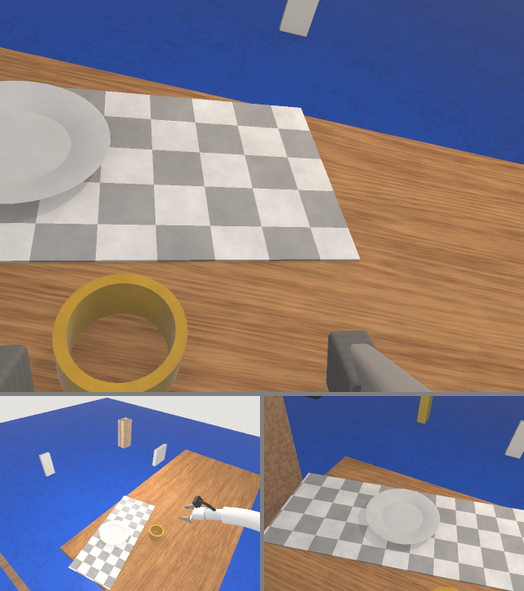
Prompt: how far away is the plate seen at (8, 142) from the camera in this shot
Response: Close to 46.4 cm.

Prompt: What distance is there between the plate seen at (8, 142) and the surface at (171, 366)?
Response: It's about 30.7 cm.

Prompt: From the camera, how far is the surface at (171, 366)?
Response: The camera is 31.3 cm from the surface at (171, 366).

Prompt: How far into the scene is the surface at (498, 127), counting from the camera?
Response: It's roughly 212.5 cm from the lens.

Prompt: How far from the camera would you say the surface at (270, 32) is?
Response: 222.1 cm or so.

Prompt: distance the surface at (270, 32) and the surface at (498, 127)
Response: About 113.6 cm apart.

Prompt: The surface at (16, 151) vs the surface at (377, 128): is the first one nearer the camera? Yes or no?
Response: Yes

Prompt: Report the depth value at the surface at (364, 19).
Response: Roughly 259.5 cm from the viewpoint.

